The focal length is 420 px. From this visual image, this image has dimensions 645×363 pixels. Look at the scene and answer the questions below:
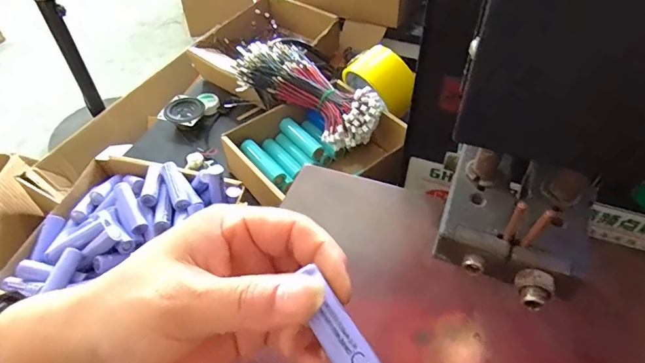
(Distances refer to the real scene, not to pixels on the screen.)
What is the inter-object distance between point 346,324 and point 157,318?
0.069 metres

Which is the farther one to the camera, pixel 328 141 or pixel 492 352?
pixel 328 141

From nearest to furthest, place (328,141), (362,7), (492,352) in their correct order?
(492,352) < (328,141) < (362,7)

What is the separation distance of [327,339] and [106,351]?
91 millimetres

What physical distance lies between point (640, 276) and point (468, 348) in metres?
0.126

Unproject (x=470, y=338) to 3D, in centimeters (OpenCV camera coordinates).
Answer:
(8.3, 8.8, 23.6)

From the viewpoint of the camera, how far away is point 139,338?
0.162 meters

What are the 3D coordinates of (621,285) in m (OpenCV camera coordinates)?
(0.183, 0.063, 0.257)

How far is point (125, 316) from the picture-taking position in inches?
6.10

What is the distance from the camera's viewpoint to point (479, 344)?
23.3cm

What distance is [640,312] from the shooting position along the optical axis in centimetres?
24.5

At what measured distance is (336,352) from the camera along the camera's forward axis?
144 millimetres

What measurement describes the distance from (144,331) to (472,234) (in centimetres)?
13.5

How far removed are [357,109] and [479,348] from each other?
0.886 ft

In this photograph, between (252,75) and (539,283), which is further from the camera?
(252,75)

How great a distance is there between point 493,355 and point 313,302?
13.7 centimetres

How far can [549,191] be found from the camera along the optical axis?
0.613 ft

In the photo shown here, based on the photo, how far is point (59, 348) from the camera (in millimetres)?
169

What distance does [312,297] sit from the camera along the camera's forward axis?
5.73 inches

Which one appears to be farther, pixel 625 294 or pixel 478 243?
pixel 625 294

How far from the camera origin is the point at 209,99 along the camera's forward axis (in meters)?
0.558

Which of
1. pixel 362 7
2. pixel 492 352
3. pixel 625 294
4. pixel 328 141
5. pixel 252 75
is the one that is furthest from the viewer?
pixel 362 7

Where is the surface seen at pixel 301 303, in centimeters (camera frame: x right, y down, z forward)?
(-0.7, 4.2, 14.5)
